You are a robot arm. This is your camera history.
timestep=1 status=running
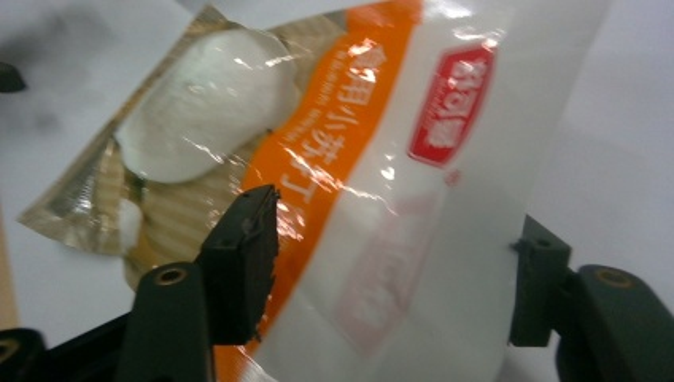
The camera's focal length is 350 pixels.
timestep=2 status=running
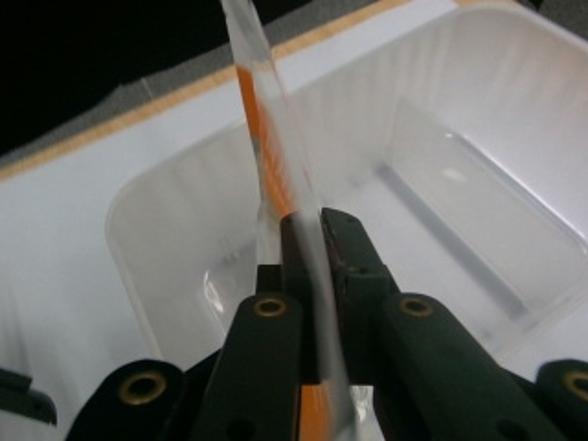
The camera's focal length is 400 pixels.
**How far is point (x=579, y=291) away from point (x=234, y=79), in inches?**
about 11.3 inches

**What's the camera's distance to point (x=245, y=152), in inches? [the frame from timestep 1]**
about 5.3 inches

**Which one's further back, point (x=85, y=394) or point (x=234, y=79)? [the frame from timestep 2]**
point (x=234, y=79)

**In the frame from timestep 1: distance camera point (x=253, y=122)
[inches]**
about 5.5 inches

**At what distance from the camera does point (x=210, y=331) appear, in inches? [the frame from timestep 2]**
about 9.2 inches

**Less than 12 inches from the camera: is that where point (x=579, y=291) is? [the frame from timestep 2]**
yep

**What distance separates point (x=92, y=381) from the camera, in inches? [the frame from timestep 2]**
about 8.9 inches

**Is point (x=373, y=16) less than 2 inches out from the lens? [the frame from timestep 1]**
nope

